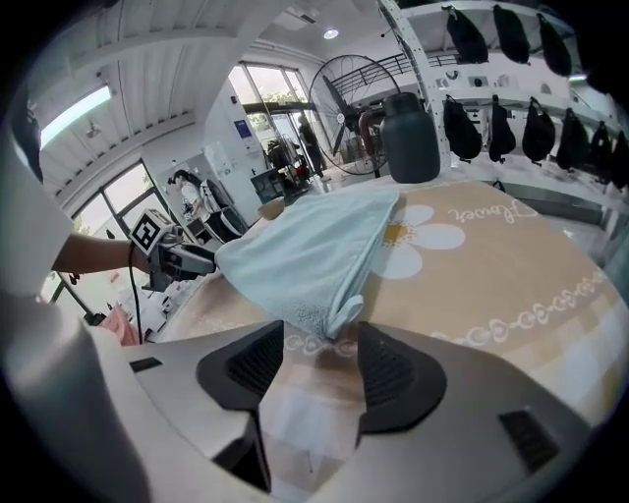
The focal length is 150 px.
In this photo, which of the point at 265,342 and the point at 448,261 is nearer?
the point at 265,342

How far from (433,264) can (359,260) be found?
0.263 feet

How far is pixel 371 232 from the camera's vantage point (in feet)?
0.598

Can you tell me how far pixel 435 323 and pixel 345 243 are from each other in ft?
0.410

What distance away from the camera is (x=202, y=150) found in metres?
2.005

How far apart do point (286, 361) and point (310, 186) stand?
3.913 metres

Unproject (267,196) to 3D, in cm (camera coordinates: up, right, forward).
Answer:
(119.3, -111.1, 319.3)

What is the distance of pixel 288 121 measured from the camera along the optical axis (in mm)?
3872

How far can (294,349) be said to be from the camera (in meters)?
0.116

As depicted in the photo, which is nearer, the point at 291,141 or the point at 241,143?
the point at 241,143

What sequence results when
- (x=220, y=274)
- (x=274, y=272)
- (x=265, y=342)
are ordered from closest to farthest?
(x=265, y=342), (x=274, y=272), (x=220, y=274)

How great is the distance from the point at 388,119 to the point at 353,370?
45.5cm

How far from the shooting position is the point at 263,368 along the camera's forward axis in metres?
0.077

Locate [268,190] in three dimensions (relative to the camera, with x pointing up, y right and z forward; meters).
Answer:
(1.396, -1.125, 3.276)

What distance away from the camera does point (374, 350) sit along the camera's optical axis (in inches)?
2.98

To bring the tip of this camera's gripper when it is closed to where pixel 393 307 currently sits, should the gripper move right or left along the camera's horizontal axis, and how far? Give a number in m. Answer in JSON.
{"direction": "right", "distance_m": 0.074}

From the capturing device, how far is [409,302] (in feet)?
0.370

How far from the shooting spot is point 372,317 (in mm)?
116

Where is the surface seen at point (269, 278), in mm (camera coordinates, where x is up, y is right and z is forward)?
(-37, -58, 177)

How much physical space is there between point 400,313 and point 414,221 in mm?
154

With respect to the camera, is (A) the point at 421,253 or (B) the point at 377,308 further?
(A) the point at 421,253

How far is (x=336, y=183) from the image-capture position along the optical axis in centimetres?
280.8

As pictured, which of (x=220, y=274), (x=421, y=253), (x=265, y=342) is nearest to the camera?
(x=265, y=342)

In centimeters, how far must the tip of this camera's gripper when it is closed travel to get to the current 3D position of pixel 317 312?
2.1

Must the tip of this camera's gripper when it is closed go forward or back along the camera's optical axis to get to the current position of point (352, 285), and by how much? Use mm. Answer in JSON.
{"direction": "forward", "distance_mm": 31}

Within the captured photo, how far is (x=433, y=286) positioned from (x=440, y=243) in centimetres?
6.8

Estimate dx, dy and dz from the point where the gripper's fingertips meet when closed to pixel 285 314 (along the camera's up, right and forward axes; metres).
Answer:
(-0.011, -0.023, 0.029)
